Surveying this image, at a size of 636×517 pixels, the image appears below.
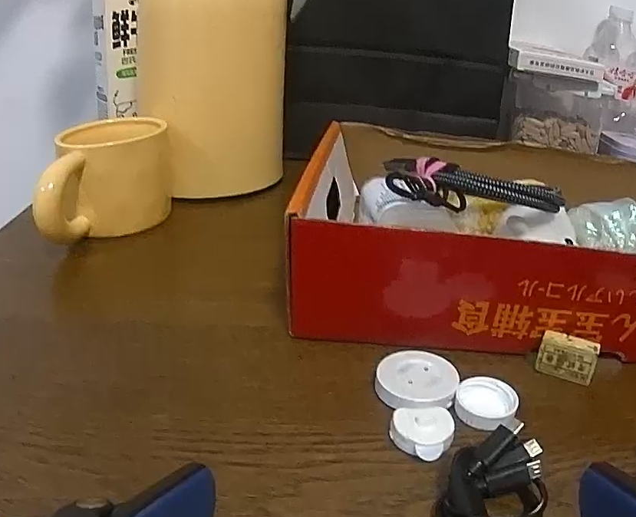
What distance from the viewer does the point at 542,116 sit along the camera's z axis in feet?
1.923

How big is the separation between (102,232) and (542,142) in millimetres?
457

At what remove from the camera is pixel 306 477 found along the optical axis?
221 millimetres

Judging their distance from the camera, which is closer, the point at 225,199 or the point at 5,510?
the point at 5,510

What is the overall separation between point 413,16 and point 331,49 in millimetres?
94

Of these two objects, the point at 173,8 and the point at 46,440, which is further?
the point at 173,8

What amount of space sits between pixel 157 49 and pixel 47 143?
1.325ft

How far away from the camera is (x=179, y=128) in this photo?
0.478m

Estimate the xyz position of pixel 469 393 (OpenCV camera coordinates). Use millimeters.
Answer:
(70, 63, 256)

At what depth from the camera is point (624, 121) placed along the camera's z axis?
2.114 feet

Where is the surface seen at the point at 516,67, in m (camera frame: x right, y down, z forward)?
(0.196, -0.201, 0.542)

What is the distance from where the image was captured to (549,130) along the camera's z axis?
586mm

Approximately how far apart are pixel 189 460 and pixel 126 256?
0.709ft

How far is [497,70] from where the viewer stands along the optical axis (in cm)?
57.4

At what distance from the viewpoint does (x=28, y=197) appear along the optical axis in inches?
31.69

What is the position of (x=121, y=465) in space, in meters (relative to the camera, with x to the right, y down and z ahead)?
(-0.086, 0.085, 0.223)

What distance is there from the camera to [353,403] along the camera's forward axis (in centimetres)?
26.4

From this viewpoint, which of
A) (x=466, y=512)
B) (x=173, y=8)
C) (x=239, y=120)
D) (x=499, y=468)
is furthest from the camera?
(x=239, y=120)

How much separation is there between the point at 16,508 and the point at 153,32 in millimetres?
389

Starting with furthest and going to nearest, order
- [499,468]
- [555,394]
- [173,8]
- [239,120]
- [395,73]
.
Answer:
[395,73] → [239,120] → [173,8] → [555,394] → [499,468]

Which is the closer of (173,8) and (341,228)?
(341,228)

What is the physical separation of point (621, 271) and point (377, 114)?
0.397 metres

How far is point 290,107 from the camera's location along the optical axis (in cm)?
62.1
